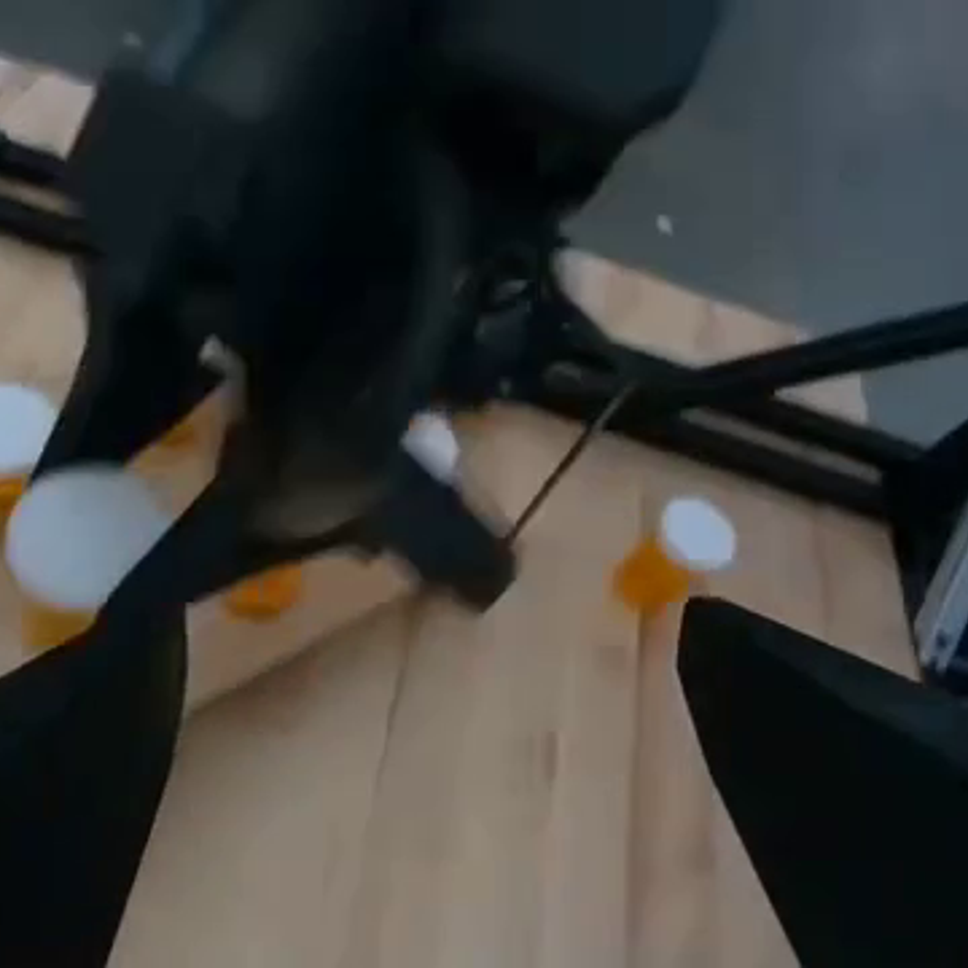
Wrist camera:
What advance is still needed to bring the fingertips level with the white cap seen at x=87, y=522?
0.139 m more.
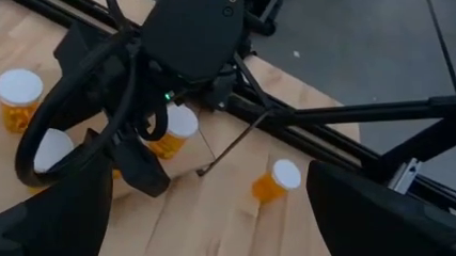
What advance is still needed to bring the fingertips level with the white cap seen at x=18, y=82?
0.257 m more.
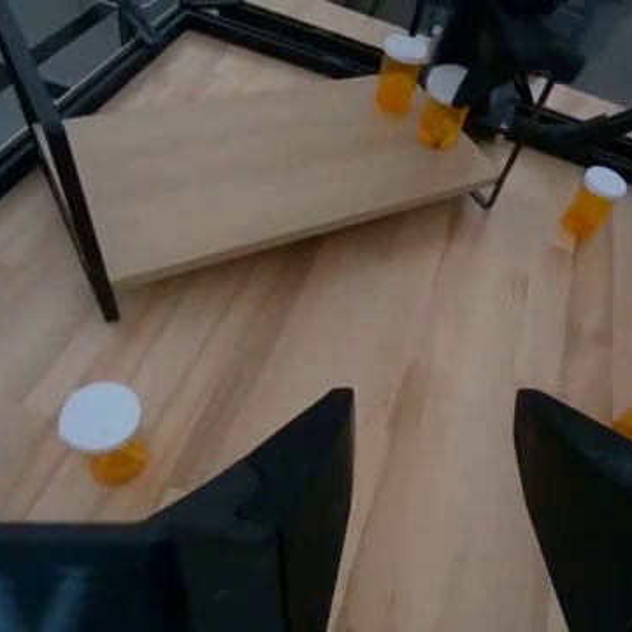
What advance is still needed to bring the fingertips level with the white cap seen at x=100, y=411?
0.201 m more.
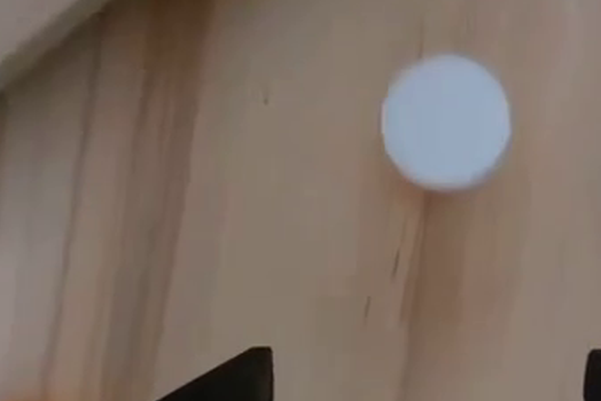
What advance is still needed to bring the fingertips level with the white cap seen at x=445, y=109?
0.107 m more.
